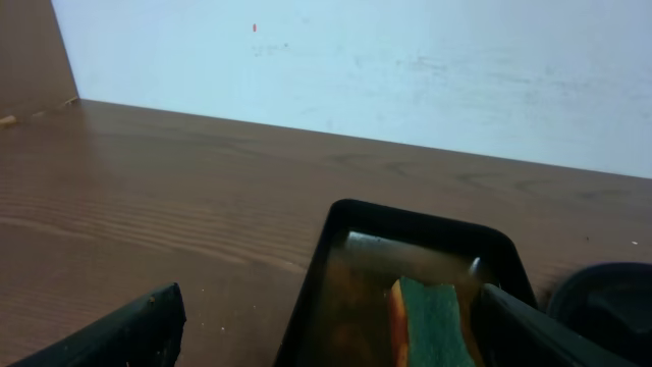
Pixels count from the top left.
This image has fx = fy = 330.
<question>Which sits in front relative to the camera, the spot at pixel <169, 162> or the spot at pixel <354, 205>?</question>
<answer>spot at pixel <354, 205></answer>
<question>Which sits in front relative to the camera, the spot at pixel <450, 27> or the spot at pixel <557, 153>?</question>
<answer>spot at pixel <450, 27></answer>
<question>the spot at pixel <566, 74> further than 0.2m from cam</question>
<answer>yep</answer>
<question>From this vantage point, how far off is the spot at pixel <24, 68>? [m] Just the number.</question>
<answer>0.532</answer>
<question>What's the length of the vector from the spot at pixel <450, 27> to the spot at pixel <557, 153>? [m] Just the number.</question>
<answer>0.297</answer>
